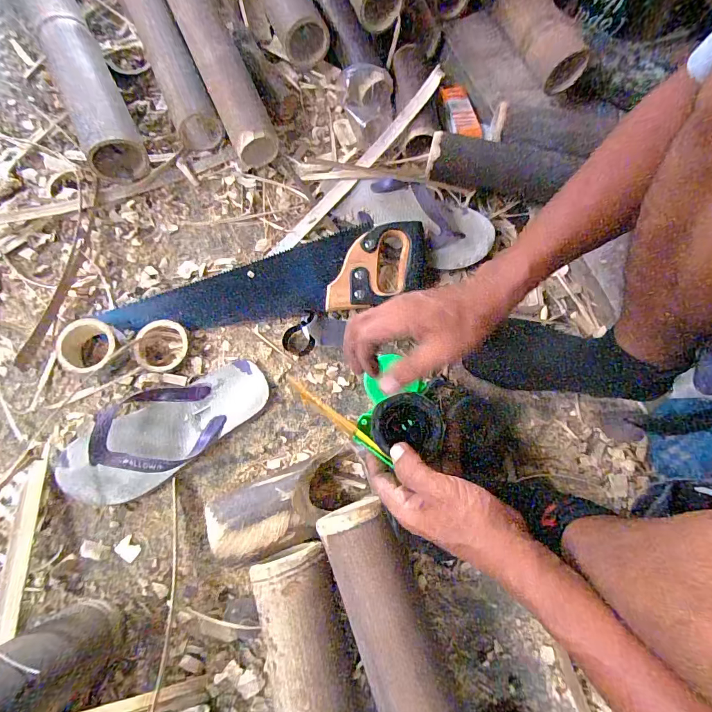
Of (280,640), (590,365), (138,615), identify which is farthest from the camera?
(590,365)

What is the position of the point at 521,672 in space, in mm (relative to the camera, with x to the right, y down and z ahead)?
(184, 351, 429)

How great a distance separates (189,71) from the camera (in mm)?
560

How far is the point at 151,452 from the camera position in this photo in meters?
0.456

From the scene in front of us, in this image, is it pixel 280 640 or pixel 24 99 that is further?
pixel 24 99

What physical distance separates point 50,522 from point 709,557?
0.588 m

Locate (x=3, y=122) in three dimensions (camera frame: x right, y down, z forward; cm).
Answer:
(-53.9, -35.8, 59.2)

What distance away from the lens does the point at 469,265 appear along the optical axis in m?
0.547

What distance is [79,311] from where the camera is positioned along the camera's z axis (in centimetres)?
51.4

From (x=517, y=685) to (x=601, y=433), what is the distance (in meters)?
0.307

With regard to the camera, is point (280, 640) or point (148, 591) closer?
point (280, 640)

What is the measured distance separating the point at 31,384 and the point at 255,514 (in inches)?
13.40

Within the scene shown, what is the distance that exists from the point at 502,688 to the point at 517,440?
26.9cm

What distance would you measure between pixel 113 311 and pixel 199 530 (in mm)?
301

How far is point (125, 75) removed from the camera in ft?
2.067

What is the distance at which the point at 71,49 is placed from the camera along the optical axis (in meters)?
0.548

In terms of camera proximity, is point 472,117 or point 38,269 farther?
point 472,117

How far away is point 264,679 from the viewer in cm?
41.3

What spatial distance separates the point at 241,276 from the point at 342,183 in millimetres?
200

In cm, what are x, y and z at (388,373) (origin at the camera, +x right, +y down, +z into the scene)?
(2.8, 1.5, 33.3)

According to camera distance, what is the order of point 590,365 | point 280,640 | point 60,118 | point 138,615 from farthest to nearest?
1. point 60,118
2. point 590,365
3. point 138,615
4. point 280,640

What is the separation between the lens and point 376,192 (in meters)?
0.561

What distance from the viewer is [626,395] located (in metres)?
0.480
